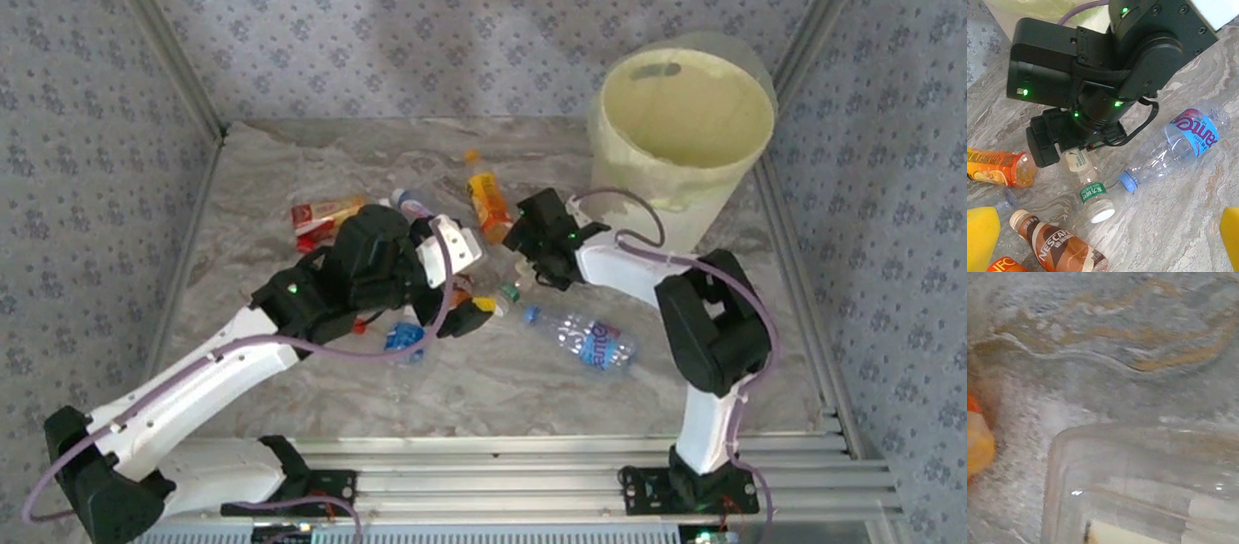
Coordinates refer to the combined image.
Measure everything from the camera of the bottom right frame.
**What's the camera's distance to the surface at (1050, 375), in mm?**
Around 153 mm.

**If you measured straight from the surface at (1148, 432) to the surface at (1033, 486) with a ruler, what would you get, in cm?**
Estimated: 4.9 cm.

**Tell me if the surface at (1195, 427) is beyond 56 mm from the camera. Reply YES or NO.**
YES.

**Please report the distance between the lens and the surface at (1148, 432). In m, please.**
I'd estimate 0.135 m.

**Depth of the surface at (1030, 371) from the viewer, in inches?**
Roughly 6.2 in from the viewpoint.

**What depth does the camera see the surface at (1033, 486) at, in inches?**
About 6.2 in from the camera.

